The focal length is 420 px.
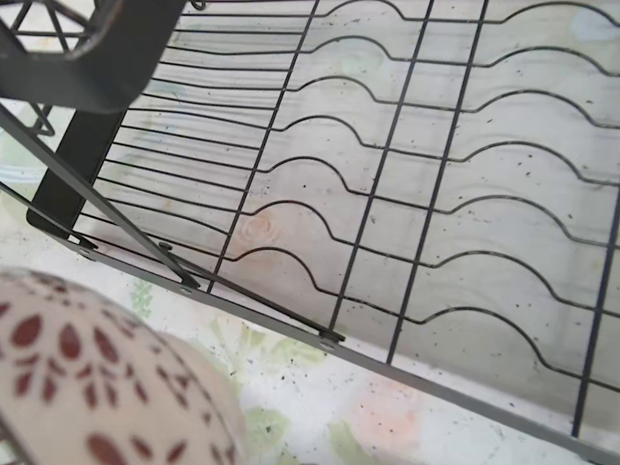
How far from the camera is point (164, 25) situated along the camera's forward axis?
0.096m

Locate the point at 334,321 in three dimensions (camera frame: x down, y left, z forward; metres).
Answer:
(0.058, -0.013, 0.297)

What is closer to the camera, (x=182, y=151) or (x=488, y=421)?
(x=488, y=421)

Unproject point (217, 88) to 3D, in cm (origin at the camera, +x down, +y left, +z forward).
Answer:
(-12.3, 8.7, 37.7)

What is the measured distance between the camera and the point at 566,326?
28.1cm

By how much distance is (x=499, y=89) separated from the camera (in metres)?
0.315

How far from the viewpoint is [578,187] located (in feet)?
0.937

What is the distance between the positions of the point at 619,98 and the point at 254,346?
0.861ft

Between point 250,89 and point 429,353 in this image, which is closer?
point 429,353

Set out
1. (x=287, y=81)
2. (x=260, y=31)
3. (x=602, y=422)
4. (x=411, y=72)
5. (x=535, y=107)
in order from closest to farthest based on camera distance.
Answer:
(x=602, y=422)
(x=535, y=107)
(x=411, y=72)
(x=287, y=81)
(x=260, y=31)

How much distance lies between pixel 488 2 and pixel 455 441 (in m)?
0.280

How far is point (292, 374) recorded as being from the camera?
29.4cm

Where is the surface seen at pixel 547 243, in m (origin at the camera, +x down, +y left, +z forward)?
(0.007, -0.130, 0.285)

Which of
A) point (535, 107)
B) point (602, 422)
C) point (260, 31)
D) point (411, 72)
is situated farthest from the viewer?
point (260, 31)

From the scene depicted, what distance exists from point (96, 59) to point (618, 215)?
281mm

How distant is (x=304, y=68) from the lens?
0.353 metres

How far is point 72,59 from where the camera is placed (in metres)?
0.079

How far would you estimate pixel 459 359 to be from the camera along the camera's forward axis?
286 millimetres

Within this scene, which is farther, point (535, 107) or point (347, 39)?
point (347, 39)

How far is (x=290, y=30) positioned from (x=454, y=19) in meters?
0.122

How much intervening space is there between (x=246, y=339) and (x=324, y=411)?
7.0cm

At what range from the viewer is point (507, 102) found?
311 millimetres

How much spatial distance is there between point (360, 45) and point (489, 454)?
273mm
